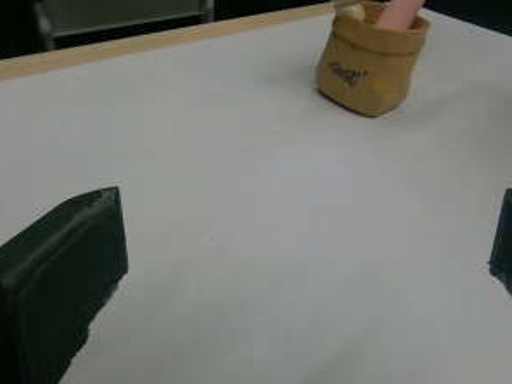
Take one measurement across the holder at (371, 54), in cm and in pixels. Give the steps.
Real span ≈ 7.5 cm
Edge pixels: (327, 44), (410, 72)
Apparent span = √((410 − 327)² + (72 − 44)²) = 88 px
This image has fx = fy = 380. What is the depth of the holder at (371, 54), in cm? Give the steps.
Distance = focal length × real span ÷ apparent span = 380 × 7.5 ÷ 88 = 32.4 cm
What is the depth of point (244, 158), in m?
0.270
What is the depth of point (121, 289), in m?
0.180
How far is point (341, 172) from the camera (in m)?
0.269
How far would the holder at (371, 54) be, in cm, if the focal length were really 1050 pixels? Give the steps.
Distance = focal length × real span ÷ apparent span = 1050 × 7.5 ÷ 88 = 89.5 cm
